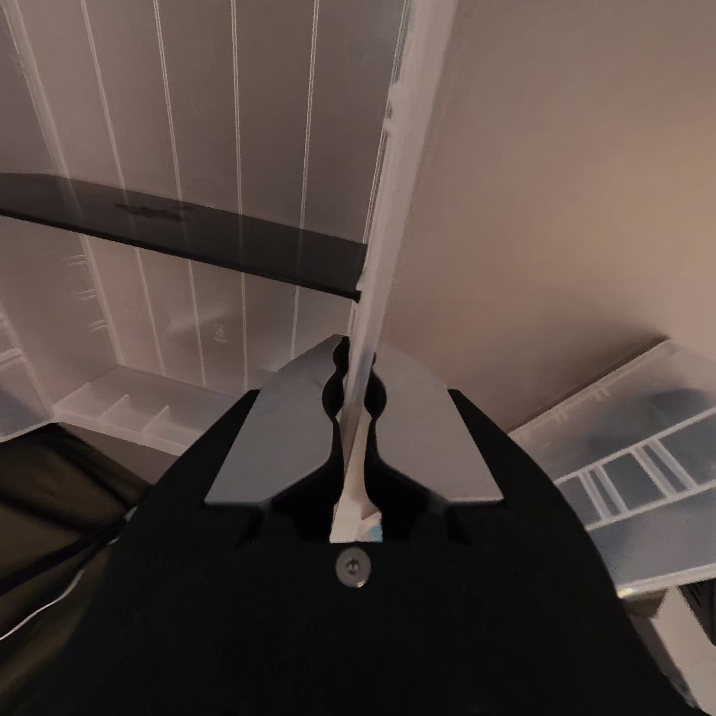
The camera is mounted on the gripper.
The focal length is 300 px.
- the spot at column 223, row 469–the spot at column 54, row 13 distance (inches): 8.5
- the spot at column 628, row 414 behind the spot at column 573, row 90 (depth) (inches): 1.1
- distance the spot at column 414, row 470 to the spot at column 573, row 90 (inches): 6.1
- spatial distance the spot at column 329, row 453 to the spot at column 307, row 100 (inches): 5.9
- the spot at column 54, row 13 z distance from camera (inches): 5.3
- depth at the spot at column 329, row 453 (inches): 2.9
